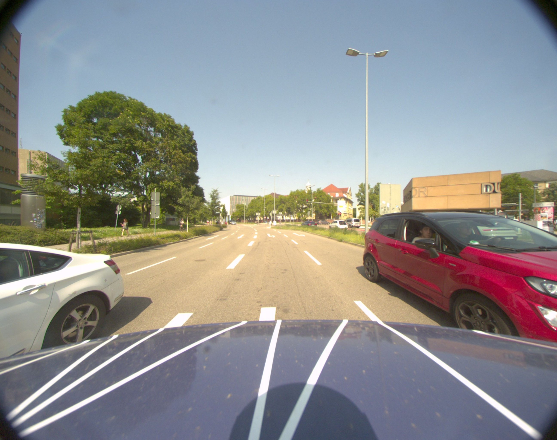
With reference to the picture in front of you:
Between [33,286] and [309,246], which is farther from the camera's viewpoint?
[309,246]

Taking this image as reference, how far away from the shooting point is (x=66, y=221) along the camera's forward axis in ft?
88.1

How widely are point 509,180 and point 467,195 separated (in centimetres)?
8678

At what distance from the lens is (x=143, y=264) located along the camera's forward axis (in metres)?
8.19

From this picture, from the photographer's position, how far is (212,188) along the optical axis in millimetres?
31325

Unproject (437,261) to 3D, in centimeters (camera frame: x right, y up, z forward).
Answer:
(230, -58, 285)

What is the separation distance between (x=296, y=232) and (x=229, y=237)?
9181 millimetres

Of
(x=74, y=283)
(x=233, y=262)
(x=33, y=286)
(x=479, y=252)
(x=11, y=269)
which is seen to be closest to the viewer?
(x=11, y=269)

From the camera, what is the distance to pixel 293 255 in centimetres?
907

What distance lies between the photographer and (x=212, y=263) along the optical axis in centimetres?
792

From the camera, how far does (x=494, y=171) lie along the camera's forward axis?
24602 millimetres

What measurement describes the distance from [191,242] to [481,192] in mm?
35101

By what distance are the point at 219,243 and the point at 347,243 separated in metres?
9.26

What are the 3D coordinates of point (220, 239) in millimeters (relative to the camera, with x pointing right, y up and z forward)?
(-5629, -1633, 18553)

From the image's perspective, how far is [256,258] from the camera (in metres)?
8.72

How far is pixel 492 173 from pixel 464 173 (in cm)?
267

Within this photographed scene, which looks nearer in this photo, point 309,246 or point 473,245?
point 473,245

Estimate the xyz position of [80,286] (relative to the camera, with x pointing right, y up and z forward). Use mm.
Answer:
(-2535, -822, 2494)

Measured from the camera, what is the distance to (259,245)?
13420mm

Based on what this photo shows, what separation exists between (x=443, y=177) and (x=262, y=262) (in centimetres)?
3102

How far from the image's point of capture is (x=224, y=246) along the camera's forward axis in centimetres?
1335

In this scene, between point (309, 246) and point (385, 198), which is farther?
point (309, 246)

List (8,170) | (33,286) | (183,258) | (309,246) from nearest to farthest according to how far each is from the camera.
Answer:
(33,286) → (183,258) → (309,246) → (8,170)
